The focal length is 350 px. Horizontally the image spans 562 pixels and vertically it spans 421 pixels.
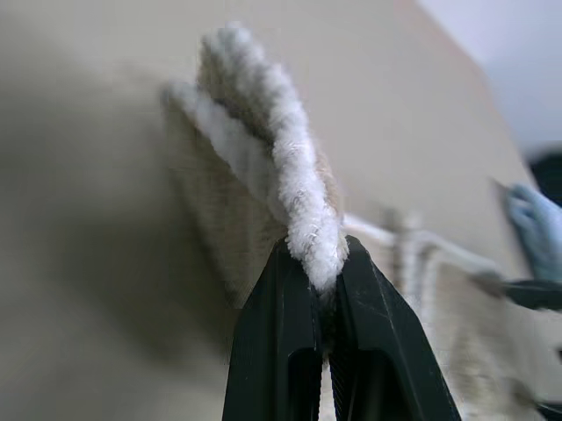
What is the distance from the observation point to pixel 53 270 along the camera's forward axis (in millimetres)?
102

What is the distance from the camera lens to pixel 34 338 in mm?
93

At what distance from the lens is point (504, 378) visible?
0.856 feet

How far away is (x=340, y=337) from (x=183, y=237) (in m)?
0.083

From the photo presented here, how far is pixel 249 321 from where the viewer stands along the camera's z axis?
63 mm

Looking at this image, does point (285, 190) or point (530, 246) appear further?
point (530, 246)

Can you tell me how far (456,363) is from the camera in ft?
0.729

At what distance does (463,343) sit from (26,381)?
24.7 cm

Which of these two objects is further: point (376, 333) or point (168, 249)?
point (168, 249)

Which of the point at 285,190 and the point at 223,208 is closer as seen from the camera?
the point at 285,190

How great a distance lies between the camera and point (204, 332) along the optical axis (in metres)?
0.121

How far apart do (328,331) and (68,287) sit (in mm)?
80

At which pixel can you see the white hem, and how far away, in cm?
[303, 218], 7.0 cm

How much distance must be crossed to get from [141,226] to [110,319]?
34mm

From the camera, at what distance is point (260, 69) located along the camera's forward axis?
0.295 feet

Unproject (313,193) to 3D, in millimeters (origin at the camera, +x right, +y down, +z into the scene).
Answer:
(6, -4, 72)

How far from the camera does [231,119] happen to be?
0.101m

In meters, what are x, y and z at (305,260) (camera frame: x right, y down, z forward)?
(0.004, 0.010, 0.069)
